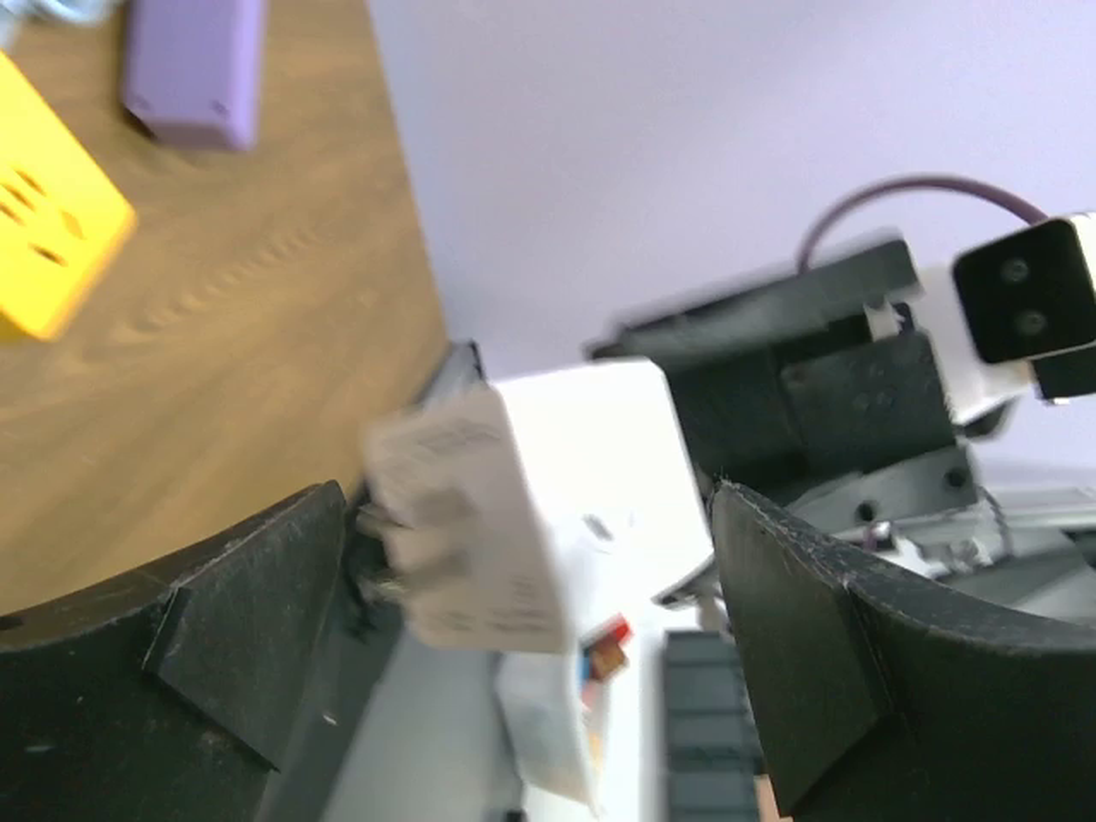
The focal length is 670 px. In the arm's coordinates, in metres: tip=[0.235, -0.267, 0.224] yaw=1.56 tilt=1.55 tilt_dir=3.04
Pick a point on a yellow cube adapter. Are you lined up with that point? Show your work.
Yellow cube adapter: pixel (65, 221)
Going straight down, the gripper lands at: (526, 493)
Error right in the image ≈ -0.039 m
Error up in the image ≈ 0.081 m
Image right, in the arm's axes = (cos(yaw), sin(yaw)) = (cos(1.56), sin(1.56)) = (0.011, 1.000)
Image up, in the arm's axes = (-sin(yaw), cos(yaw)) = (-1.000, 0.011)
Move = error right × image right + error up × image up = -0.039 × (0.011, 1.000) + 0.081 × (-1.000, 0.011) = (-0.081, -0.038) m
Target = tip + move = (0.235, -0.267) + (-0.081, -0.038) = (0.154, -0.305) m
Length of the move = √((-0.081)² + (-0.038)²) = 0.089 m
Lined up (within 0.02 m)? 0.089 ≥ 0.02, so no
